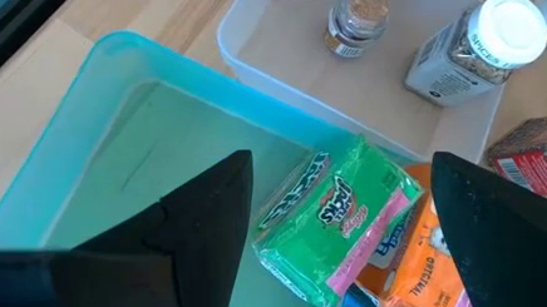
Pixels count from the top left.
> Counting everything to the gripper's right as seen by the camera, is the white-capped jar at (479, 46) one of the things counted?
Yes
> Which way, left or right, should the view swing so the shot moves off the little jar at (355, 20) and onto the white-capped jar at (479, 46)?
Right
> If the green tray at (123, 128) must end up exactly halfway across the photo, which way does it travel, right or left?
Right
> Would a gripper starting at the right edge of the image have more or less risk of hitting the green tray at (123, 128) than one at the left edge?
Less
